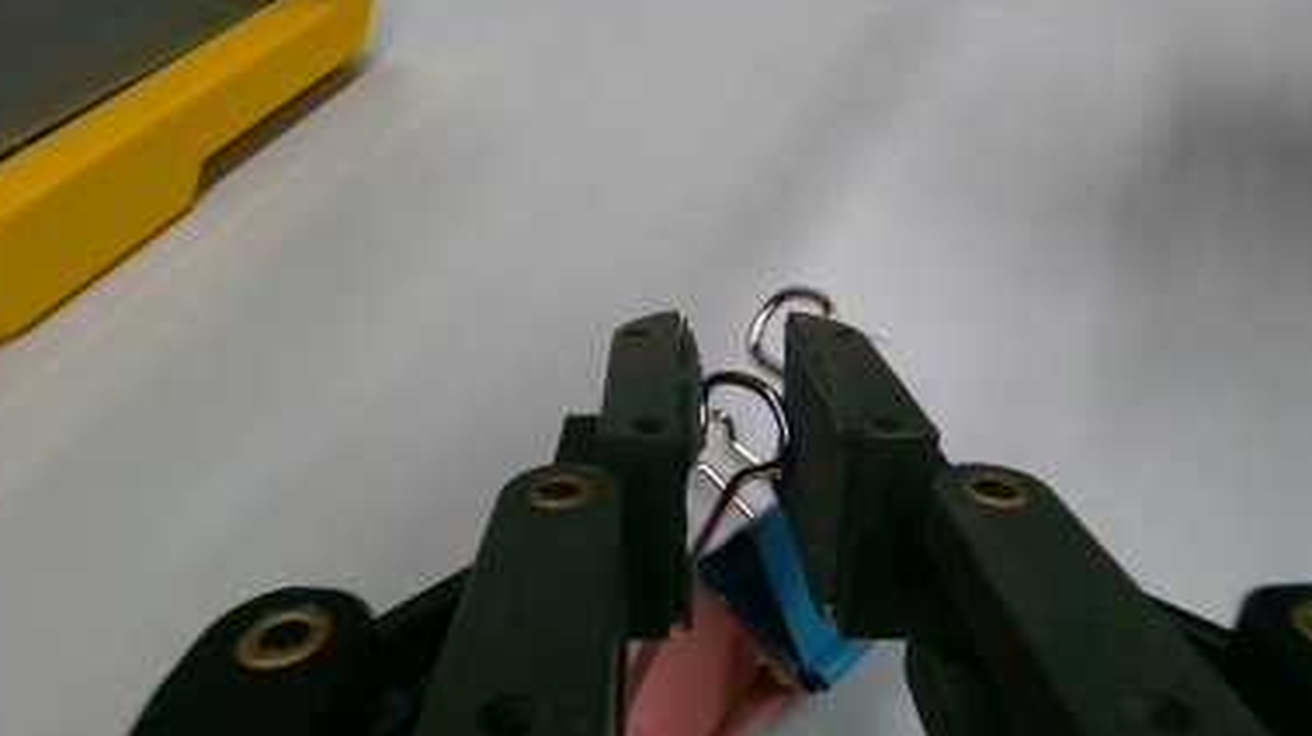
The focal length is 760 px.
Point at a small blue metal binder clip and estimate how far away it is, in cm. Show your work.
Location: (751, 571)
Opposite edges: (733, 534), (849, 668)
Size in pixels = √((849 - 733)² + (668 - 534)²) = 177 px
True size ≈ 2.2 cm
Depth = focal length · true size / size in pixels = 760 · 2.2 / 177 = 9.4 cm
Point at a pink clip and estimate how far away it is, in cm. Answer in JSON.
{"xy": [713, 685], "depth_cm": 10.0}
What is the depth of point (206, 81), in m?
0.181
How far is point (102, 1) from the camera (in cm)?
16.7
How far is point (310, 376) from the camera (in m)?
0.158
